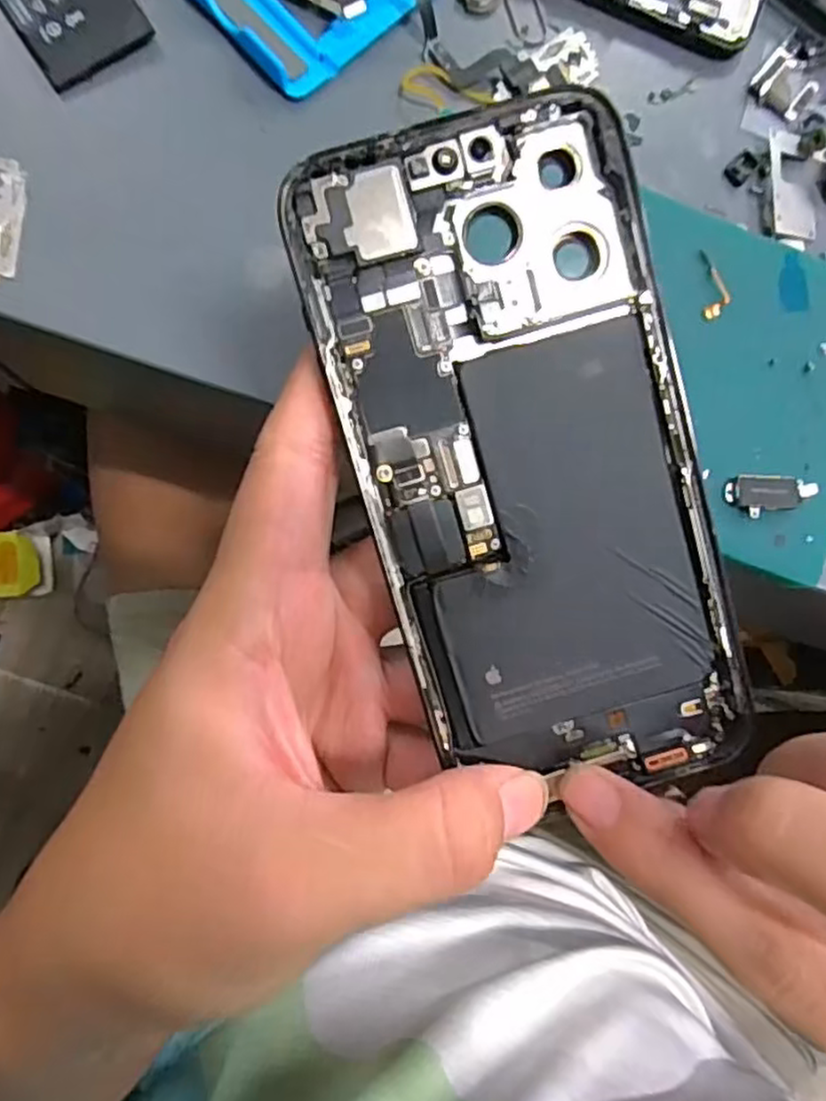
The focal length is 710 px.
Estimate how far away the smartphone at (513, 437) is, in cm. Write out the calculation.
Edge pixels: (460, 112), (649, 787)
True span parallel to the image plane ~ 16.4 cm
Apparent span = sqrt((649 - 460)**2 + (787 - 112)**2) = 701 px
Distance = focal length * true span / apparent span = 710 * 16.4 / 701 = 16.6 cm
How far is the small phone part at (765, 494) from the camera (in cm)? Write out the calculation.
Edge pixels: (722, 492), (816, 496)
True span parallel to the image plane ~ 3.0 cm
Apparent span = sqrt((816 - 722)**2 + (496 - 492)**2) = 94 px
Distance = focal length * true span / apparent span = 710 * 3.0 / 94 = 22.7 cm
